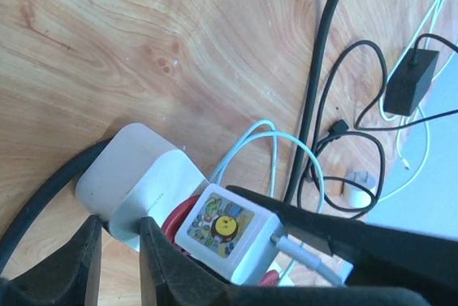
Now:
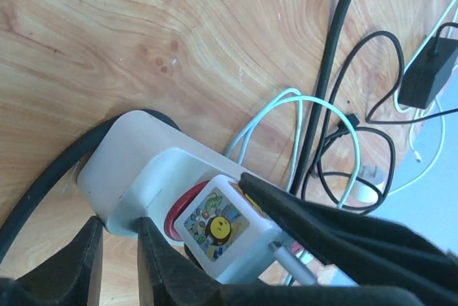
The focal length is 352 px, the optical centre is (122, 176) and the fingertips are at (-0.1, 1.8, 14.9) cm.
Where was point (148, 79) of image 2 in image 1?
[152, 78]
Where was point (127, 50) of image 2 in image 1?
[133, 50]
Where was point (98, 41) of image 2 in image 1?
[107, 41]
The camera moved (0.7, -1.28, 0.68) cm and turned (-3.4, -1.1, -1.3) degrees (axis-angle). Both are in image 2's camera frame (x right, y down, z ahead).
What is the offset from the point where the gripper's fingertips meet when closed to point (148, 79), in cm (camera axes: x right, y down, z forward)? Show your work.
In image 1: (152, 78)
Lens distortion: small
Without the rotation = (152, 78) rotated by (3.4, 1.1, 1.3) degrees = (162, 56)
Shift in y = 56 - 79 = -23 px
Pixels from centre = 56 - 176 = -120 px
Depth = (focal length × move down - pixels from centre × move ahead) / shift = (352 × (-1.28) - (-120) × 0.68) / (-23) = (-450.56 - (-81.6)) / (-23) = -368.96 / (-23) = 16.0 cm
Right of the camera = (x - centre x) × depth / focal length = (148 - 122) × 16.0 / 352 = 1.2 cm
Down from the camera = (y - centre y) × depth / focal length = (79 - 176) × 16.0 / 352 = -4.4 cm
From the fingertips = (right, down, depth) - fingertips = (1.2, -4.4, 16.0) - (-0.1, 1.8, 14.9) = (1.3, -6.2, 1.1) cm
Between the fingers? no
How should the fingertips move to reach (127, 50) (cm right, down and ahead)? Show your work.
In image 1: (133, 50)
Lens distortion: small
Without the rotation = (133, 50) rotated by (3.4, 1.1, 1.3) degrees = (143, 26)
Shift in y = 26 - 50 = -24 px
Pixels from centre = 26 - 176 = -150 px
Depth = (focal length × move down - pixels from centre × move ahead) / shift = (352 × (-1.28) - (-150) × 0.68) / (-24) = (-450.56 - (-102)) / (-24) = -348.56 / (-24) = 14.5 cm
Right of the camera = (x - centre x) × depth / focal length = (127 - 122) × 14.5 / 352 = 0.2 cm
Down from the camera = (y - centre y) × depth / focal length = (50 - 176) × 14.5 / 352 = -5.2 cm
From the fingertips = (right, down, depth) - fingertips = (0.2, -5.2, 14.5) - (-0.1, 1.8, 14.9) = (0.3, -7.0, -0.4) cm
Between the fingers? no
